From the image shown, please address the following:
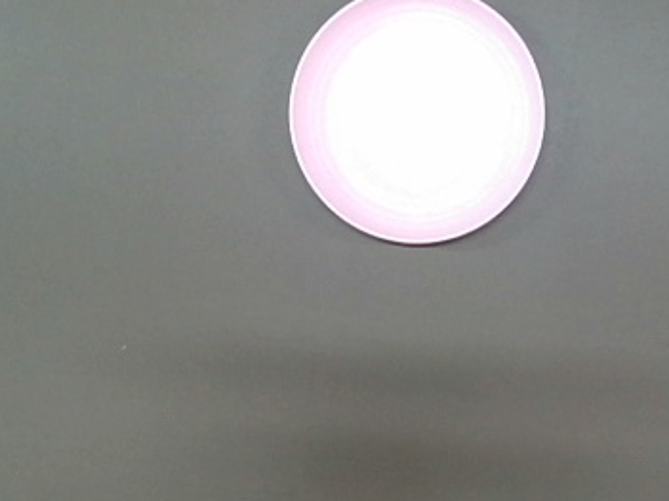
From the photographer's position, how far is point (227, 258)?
0.628 m

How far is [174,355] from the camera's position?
0.641m

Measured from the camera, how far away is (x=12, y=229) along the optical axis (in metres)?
0.657

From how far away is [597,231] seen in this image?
0.576m

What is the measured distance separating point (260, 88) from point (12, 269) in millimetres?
259

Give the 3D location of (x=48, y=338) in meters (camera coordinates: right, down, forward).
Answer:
(-0.238, 0.075, 0.659)

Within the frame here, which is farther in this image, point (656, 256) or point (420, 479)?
point (420, 479)

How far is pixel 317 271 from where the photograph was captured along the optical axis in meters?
0.616

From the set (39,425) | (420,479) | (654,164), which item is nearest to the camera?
(654,164)

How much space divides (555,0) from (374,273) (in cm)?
26.1

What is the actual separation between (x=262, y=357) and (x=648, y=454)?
1.094 ft

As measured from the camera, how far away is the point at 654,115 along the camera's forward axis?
0.562m

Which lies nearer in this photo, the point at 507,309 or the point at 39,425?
the point at 507,309

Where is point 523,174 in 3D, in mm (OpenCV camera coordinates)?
(147, -59, 562)

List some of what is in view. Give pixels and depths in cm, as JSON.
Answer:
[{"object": "pink plate", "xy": [418, 113], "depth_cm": 58.4}]

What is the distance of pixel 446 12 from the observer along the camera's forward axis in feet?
1.873

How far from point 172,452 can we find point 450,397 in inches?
9.54

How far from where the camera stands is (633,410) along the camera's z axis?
580mm
